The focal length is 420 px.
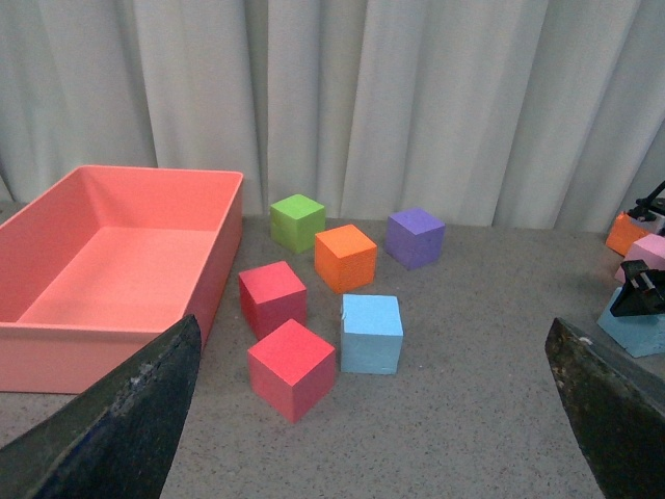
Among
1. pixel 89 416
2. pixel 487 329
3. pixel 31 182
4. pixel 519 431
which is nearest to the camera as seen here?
pixel 89 416

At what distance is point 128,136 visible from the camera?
65.4 cm

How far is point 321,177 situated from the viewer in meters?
0.700

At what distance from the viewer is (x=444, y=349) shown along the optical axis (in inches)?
18.88

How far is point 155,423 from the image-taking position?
0.078m

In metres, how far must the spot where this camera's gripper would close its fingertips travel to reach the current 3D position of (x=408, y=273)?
0.508

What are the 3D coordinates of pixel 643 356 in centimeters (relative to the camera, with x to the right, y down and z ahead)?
(37.3, 12.0, 49.0)

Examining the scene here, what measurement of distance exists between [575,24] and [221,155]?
542 mm

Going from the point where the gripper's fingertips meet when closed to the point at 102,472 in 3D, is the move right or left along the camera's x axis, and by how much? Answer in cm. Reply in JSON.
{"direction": "left", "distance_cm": 4.6}

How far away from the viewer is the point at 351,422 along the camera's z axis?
0.394 metres

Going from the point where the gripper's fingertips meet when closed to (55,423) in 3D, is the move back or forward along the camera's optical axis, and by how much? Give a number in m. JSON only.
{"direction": "back", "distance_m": 0.037}

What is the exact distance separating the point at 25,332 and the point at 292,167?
43.2 centimetres

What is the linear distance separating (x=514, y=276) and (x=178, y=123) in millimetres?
562

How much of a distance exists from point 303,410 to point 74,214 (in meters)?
0.441

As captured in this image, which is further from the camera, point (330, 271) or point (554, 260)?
point (554, 260)

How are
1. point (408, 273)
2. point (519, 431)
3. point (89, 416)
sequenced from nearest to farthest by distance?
point (89, 416) → point (519, 431) → point (408, 273)

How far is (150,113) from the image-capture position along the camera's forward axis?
0.630 metres

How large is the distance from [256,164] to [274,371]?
409mm

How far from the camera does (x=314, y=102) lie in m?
0.617

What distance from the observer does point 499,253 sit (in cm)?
66.5

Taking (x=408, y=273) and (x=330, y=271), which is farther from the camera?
(x=408, y=273)

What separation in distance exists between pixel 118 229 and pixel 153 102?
20.5 cm

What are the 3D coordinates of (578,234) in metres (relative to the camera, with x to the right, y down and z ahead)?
(0.438, -0.038, 0.731)

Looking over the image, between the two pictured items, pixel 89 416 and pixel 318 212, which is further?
pixel 318 212

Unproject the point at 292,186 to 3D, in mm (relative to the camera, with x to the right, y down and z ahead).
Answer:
(-65, -115, 691)

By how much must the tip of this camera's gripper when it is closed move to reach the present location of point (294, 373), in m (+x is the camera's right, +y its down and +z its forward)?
(-0.043, 0.085, 0.263)

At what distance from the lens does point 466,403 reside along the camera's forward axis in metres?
0.418
